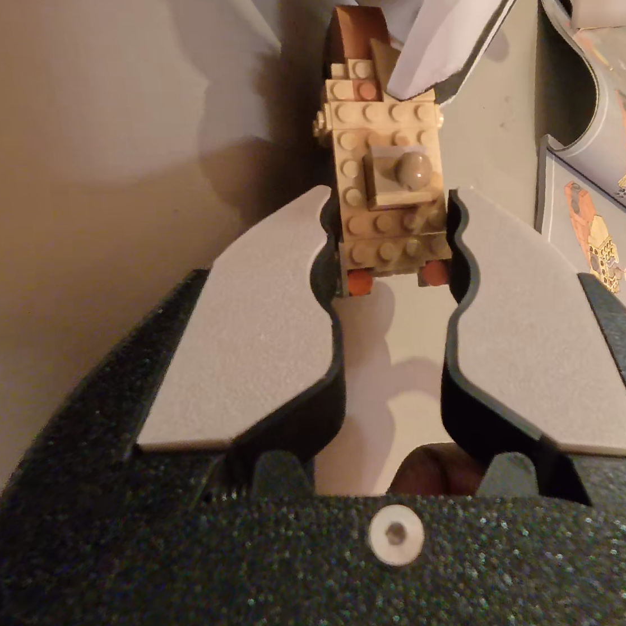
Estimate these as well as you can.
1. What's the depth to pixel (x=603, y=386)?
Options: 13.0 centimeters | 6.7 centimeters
6.7 centimeters
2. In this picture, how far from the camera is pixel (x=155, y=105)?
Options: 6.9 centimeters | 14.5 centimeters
14.5 centimeters
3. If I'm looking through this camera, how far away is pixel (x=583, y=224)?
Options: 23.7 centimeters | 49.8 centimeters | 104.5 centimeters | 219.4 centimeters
23.7 centimeters
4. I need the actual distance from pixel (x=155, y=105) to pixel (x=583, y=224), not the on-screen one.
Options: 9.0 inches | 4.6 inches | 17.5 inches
9.0 inches
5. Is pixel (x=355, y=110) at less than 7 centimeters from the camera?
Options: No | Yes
No
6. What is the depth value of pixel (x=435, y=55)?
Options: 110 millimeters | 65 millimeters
110 millimeters
